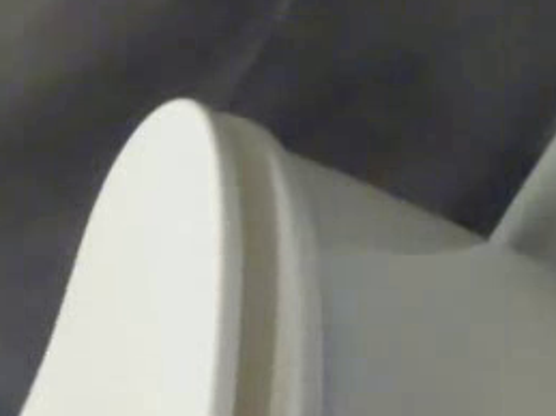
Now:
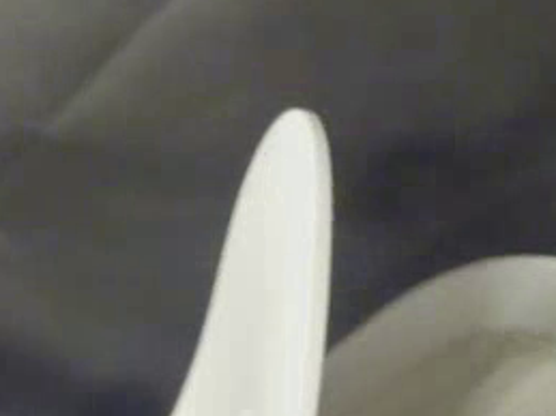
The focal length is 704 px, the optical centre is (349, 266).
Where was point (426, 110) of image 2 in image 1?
[97, 17]
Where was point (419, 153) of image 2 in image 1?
[129, 67]
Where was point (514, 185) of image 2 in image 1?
[257, 62]
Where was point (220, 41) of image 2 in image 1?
out of view
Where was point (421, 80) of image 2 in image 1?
out of view
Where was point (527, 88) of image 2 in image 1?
out of view
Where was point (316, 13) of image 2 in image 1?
out of view
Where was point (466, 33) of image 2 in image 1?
out of view
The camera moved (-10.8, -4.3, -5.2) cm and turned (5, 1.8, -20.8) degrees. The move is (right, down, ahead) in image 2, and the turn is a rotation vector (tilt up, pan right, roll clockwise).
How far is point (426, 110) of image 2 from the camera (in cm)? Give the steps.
Match in image 1: (97, 17)
Lens distortion: too large to triangulate
Depth: about 34.2 cm
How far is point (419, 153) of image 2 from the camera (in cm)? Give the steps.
Match in image 1: (129, 67)
Lens distortion: too large to triangulate
Depth: about 36.1 cm
